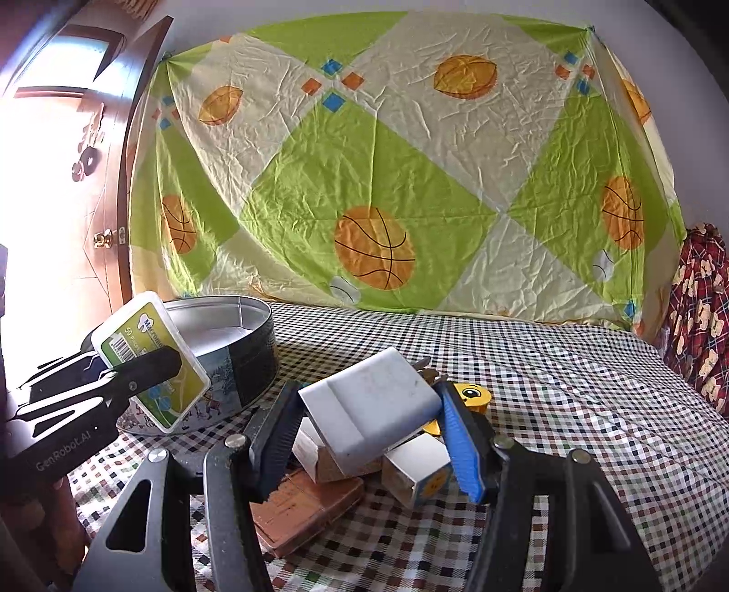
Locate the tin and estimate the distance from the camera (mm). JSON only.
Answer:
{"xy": [246, 345], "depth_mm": 238}

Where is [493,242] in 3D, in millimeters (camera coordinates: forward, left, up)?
(467, -231, 132)

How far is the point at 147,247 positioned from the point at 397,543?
890mm

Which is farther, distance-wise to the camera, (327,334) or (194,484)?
(327,334)

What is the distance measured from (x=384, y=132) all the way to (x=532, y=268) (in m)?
0.38

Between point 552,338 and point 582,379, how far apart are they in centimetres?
14.1

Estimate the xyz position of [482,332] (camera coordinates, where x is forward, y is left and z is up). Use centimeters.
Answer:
(46.0, -19.9, -3.2)

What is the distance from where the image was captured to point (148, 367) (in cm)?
11.3

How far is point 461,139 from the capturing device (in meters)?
0.42

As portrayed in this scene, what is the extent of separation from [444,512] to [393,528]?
3.4cm

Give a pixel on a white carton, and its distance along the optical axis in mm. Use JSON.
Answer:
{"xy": [419, 469], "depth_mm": 144}

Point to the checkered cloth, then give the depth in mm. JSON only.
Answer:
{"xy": [569, 410], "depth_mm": 227}

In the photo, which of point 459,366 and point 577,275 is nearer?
point 459,366

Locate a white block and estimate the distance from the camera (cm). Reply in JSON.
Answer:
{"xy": [374, 405], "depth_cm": 10.1}

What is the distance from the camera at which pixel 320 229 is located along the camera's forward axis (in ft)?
1.71

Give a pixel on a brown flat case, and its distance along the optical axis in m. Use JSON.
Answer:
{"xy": [305, 506], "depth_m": 0.128}

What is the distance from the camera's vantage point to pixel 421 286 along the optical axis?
52.4 centimetres

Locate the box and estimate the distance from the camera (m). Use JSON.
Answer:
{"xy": [164, 334], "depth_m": 0.130}

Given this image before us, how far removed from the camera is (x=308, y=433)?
0.15 meters

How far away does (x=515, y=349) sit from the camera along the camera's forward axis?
38.6 centimetres

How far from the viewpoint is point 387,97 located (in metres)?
0.42

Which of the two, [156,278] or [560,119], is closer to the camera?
[560,119]

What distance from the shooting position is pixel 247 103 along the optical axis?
1.512 feet
